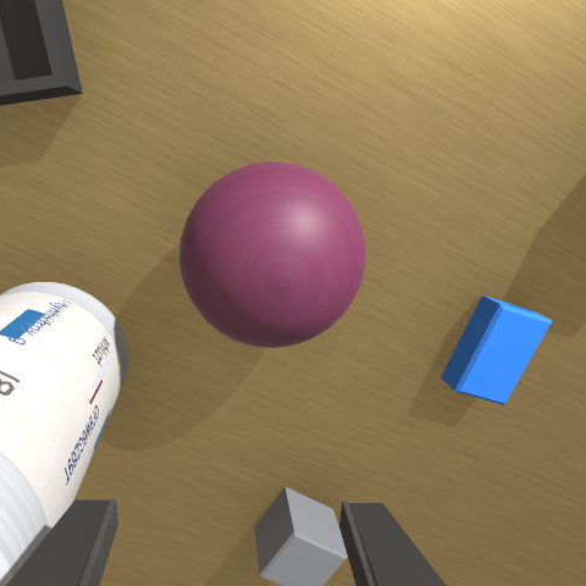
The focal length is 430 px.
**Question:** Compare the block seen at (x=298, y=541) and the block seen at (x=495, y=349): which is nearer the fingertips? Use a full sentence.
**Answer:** The fingertips lie closer to one of the block seen at (x=298, y=541) and the block seen at (x=495, y=349): the block seen at (x=298, y=541).

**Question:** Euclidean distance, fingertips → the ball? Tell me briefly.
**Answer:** Measured from the fingertips, the ball is 2.6 inches away.

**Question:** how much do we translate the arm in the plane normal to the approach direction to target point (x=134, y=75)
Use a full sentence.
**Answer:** To face point (x=134, y=75) head-on, the hand should translate 1.4 inches left and 3.9 inches up.

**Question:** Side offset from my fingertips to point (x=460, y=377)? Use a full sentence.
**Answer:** Centering the tool tip on point (x=460, y=377) calls for a sideways translation of 4.0 inches right.

